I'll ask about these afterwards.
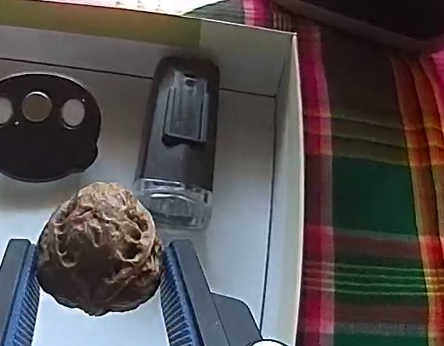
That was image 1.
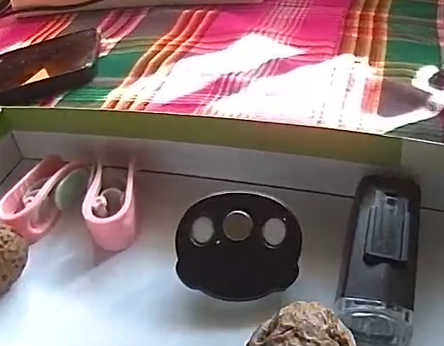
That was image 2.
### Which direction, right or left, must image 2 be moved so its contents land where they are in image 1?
left

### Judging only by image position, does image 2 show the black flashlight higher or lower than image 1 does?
lower

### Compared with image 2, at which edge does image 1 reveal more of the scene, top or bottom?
bottom

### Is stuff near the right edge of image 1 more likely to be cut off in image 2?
yes

